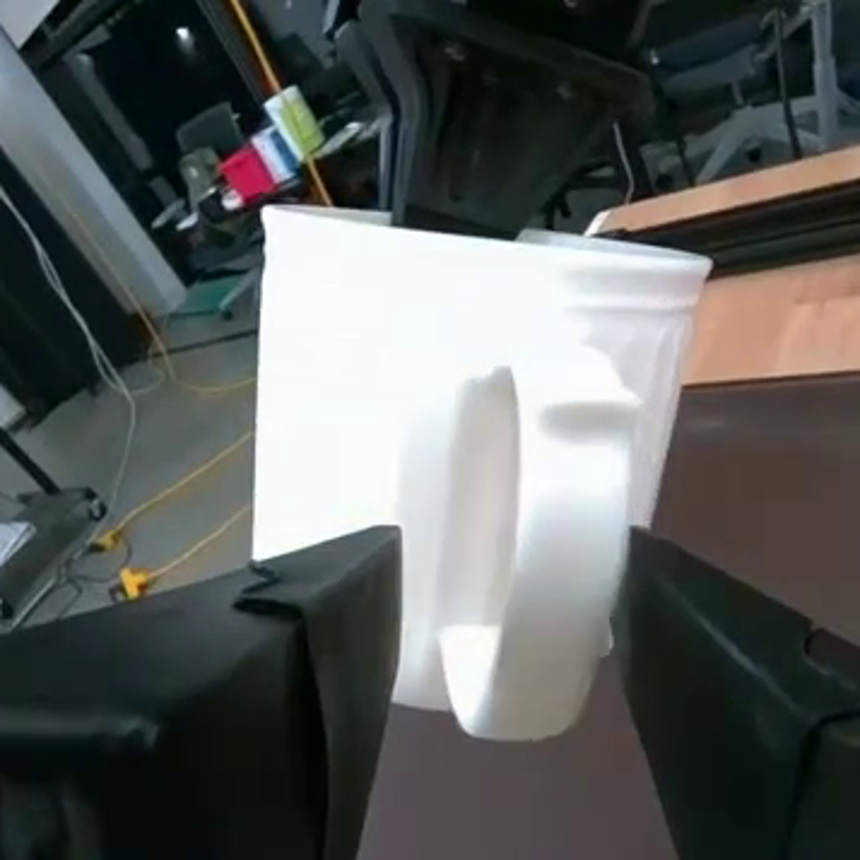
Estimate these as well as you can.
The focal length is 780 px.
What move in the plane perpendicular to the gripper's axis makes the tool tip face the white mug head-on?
Go 0.2 cm left and 2.5 cm up.

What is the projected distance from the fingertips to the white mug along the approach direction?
2.8 cm along the approach axis.

